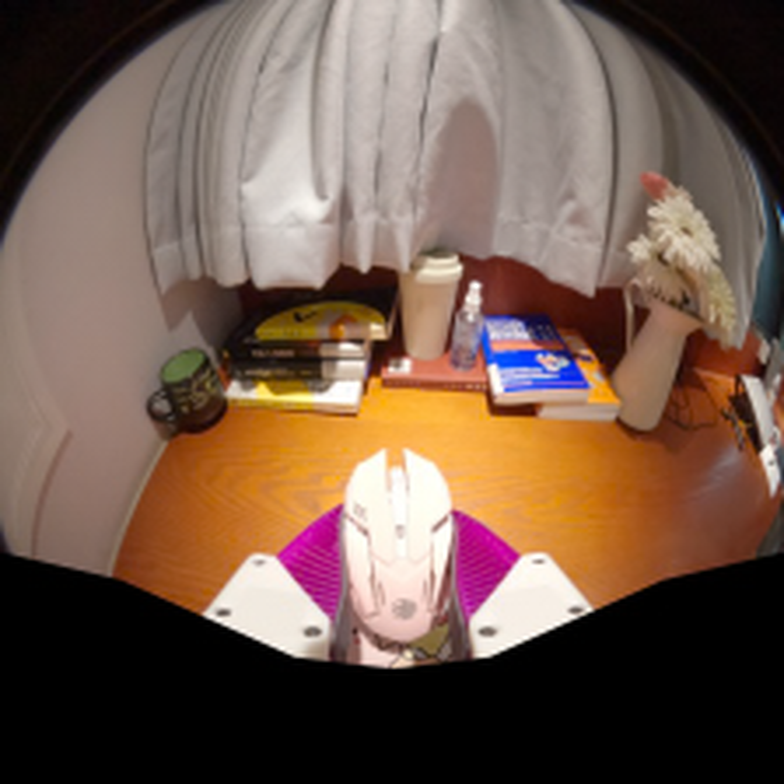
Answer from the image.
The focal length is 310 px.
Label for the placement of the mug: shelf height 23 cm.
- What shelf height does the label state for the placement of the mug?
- 23 cm
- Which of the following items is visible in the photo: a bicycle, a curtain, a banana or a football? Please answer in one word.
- Curtain
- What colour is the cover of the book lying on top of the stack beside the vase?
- The cover of the book is mainly blue.
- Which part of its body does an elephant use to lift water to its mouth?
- An elephant uses its trunk to lift water to its mouth.
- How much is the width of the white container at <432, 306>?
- About 6.8 cm across.
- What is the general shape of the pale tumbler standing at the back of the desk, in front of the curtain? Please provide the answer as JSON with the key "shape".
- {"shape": "cylindrical"}
